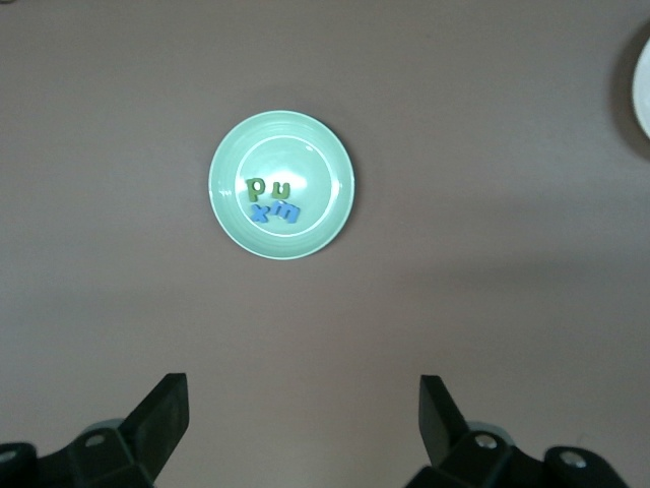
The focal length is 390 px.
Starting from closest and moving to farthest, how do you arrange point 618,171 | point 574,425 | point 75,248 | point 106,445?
point 106,445, point 618,171, point 574,425, point 75,248

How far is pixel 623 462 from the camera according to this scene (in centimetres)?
56.6

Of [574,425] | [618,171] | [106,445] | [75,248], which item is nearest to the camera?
[106,445]

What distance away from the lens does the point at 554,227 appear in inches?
20.86

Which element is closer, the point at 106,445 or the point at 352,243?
the point at 106,445

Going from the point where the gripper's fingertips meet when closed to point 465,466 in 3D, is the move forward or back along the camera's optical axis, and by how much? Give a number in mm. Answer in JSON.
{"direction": "back", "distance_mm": 71}

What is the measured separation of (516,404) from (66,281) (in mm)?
708

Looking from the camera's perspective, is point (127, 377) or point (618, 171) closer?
point (618, 171)

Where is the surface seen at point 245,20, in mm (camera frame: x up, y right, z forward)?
(309, -113, 531)

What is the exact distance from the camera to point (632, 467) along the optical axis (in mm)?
565

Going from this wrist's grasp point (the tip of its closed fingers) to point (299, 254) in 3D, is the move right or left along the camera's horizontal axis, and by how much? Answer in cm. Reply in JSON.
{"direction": "left", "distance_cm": 3.0}

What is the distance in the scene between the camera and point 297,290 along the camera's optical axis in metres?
0.578

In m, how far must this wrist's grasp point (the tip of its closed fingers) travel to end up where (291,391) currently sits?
0.467

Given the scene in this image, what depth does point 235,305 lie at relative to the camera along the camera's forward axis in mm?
590

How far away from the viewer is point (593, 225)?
525 millimetres

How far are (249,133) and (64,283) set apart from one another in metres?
0.380

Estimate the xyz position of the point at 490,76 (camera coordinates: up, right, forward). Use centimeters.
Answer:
(22.4, 21.1, 51.0)

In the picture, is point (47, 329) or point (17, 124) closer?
point (17, 124)

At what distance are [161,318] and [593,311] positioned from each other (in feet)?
2.062

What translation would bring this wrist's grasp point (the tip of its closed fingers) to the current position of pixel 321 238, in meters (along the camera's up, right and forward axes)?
(0.076, 0.001, 0.382)

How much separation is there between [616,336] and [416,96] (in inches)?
16.99

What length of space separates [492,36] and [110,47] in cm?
52.4

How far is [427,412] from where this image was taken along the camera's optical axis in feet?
0.451

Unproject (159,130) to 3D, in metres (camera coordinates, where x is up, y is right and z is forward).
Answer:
(0.169, -0.242, 0.564)

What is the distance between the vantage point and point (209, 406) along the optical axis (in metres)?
0.619

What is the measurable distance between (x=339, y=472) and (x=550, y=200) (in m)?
0.508

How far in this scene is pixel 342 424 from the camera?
601 mm
